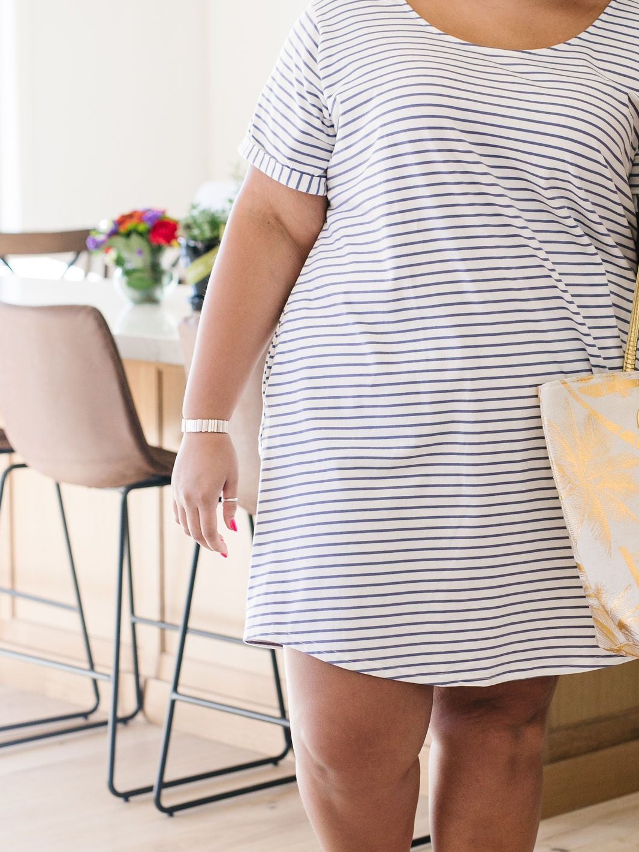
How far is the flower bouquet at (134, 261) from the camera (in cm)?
431.6
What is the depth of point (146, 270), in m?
4.34
